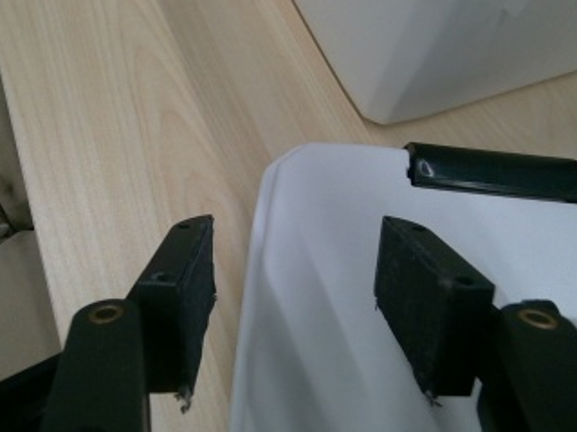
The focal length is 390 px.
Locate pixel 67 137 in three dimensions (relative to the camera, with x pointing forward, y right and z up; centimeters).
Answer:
(17.5, -10.4, 3.7)

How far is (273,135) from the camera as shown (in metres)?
0.188

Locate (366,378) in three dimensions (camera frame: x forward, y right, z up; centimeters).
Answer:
(12.9, 2.5, -5.3)

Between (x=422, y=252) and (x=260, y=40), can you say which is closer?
(x=422, y=252)

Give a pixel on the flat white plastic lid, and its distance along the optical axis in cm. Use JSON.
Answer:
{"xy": [345, 324], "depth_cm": 13.1}

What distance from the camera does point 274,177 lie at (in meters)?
0.156

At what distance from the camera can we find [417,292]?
0.083 meters

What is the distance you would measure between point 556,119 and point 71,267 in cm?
24.4

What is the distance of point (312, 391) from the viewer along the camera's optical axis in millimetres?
127

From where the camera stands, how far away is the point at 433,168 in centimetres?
15.9

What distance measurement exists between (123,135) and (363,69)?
0.114 m

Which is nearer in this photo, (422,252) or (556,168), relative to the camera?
(422,252)

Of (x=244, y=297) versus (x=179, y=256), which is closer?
(x=179, y=256)

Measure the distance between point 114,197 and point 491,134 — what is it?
0.604ft

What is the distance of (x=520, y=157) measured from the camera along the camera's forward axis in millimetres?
166

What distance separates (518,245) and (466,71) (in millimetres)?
75

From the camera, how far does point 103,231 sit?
0.531ft

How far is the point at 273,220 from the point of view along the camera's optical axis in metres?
0.146
